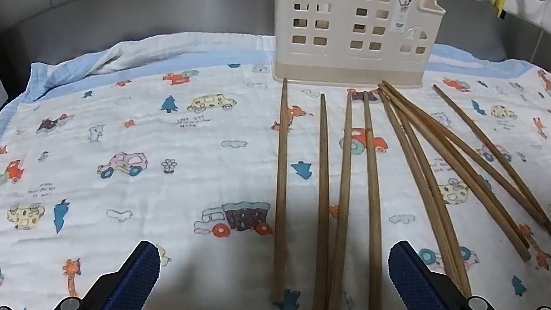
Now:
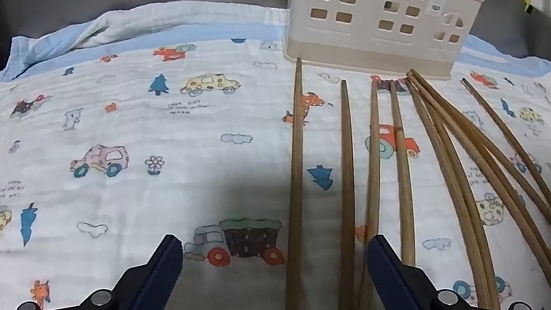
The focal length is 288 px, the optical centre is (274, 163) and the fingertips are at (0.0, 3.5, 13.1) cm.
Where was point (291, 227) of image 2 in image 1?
[277, 207]
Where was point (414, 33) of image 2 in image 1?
[382, 49]
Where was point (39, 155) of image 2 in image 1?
[67, 162]
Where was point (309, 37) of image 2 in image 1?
[292, 59]
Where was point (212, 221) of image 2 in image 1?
[216, 205]
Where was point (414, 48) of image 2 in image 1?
[385, 62]
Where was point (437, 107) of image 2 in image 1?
[405, 110]
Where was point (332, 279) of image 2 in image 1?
[311, 245]
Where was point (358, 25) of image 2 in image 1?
[333, 46]
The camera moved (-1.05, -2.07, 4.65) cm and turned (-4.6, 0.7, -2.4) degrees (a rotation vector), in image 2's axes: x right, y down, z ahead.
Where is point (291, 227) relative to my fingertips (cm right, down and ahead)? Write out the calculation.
Same point in image 1: (277, 207)
Lens distortion: small
With the camera's turn undone = (277, 207) rotated by (4.6, -0.7, 2.4) degrees = (272, 184)
Shift in y = 184 - 227 = -43 px
Pixels from centre = 184 - 163 = 21 px
Depth = (focal length × move down - pixels from centre × move ahead) / shift = (288 × (-2.07) - 21 × 4.65) / (-43) = (-596.16 - 97.65) / (-43) = -693.81 / (-43) = 16.1 cm
Right of the camera = (x - centre x) × depth / focal length = (291 - 274) × 16.1 / 288 = 1.0 cm
Down from the camera = (y - centre y) × depth / focal length = (227 - 163) × 16.1 / 288 = 3.6 cm
From the fingertips = (right, down, depth) - fingertips = (1.0, 3.6, 16.1) - (0.0, 3.5, 13.1) = (1.0, 0.1, 3.0) cm
Is that point where the fingertips would close? no
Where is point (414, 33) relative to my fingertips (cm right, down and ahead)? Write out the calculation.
Same point in image 1: (382, 49)
Lens distortion: too large to triangulate
Depth by eye ≈ 22.7 cm
Right of the camera ≈ 13.1 cm
Down from the camera ≈ -12.2 cm
From the fingertips = (right, down, depth) - fingertips = (13.1, -12.2, 22.7) - (0.0, 3.5, 13.1) = (13.1, -15.7, 9.6) cm
Is that point where the fingertips would close? no
